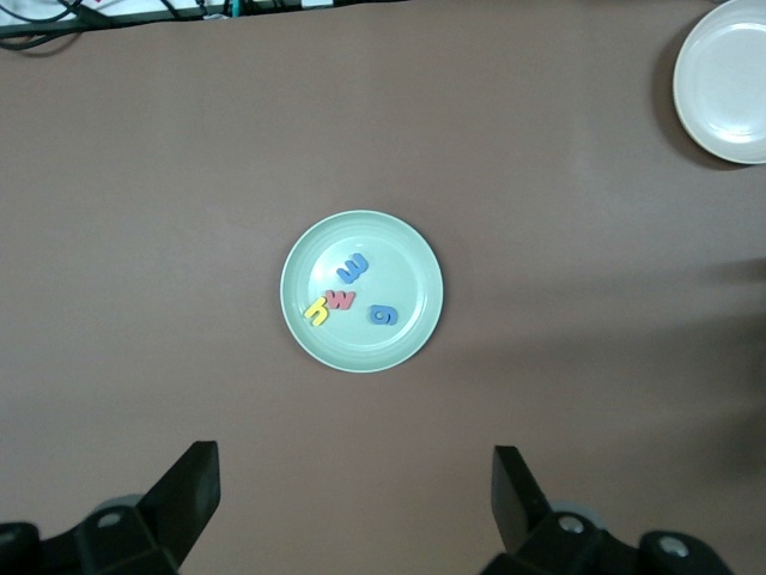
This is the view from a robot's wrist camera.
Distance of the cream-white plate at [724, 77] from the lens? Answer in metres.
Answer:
0.57 metres
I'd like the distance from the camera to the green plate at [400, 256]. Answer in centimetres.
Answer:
58 centimetres
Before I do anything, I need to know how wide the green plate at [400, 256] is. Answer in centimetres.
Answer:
20 centimetres
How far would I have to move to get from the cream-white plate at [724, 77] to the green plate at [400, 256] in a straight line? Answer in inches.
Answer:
18 inches
